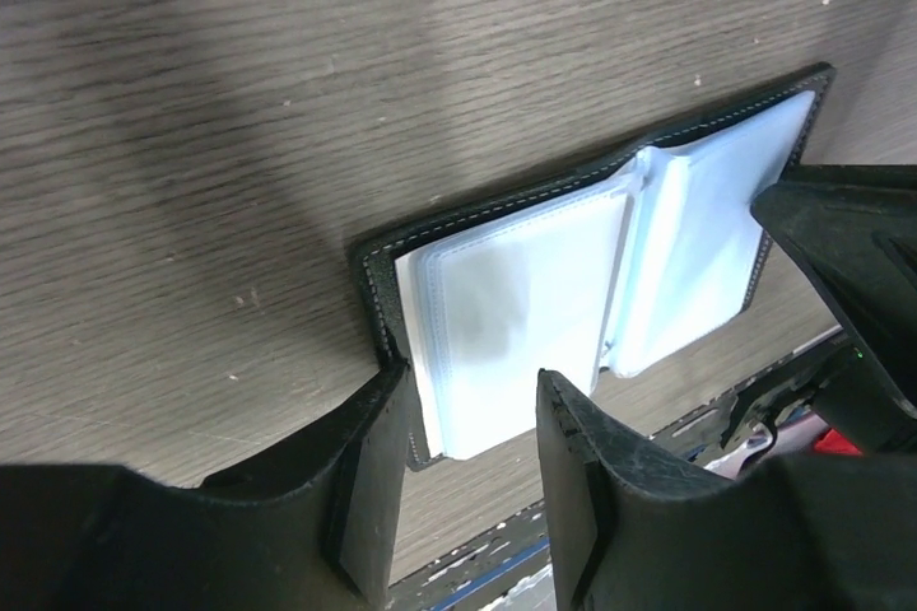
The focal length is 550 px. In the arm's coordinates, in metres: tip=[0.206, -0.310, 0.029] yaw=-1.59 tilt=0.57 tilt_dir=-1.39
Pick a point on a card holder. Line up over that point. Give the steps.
Card holder: pixel (572, 276)
Going straight down, the gripper lands at: (461, 362)
Error right in the picture ≈ 0.035 m
Error up in the picture ≈ 0.017 m
Picture right, in the arm's axes = (cos(yaw), sin(yaw)) = (cos(-1.59), sin(-1.59)) = (-0.019, -1.000)
Picture up, in the arm's axes = (-sin(yaw), cos(yaw)) = (1.000, -0.019)
Move = error right × picture right + error up × picture up = 0.035 × (-0.019, -1.000) + 0.017 × (1.000, -0.019) = (0.016, -0.035) m
New position = tip + move = (0.206, -0.310) + (0.016, -0.035) = (0.222, -0.345) m
Distance to move = √(0.016² + (-0.035)²) = 0.038 m
Lined up already (within 0.02 m)? 0.038 ≥ 0.02, so no
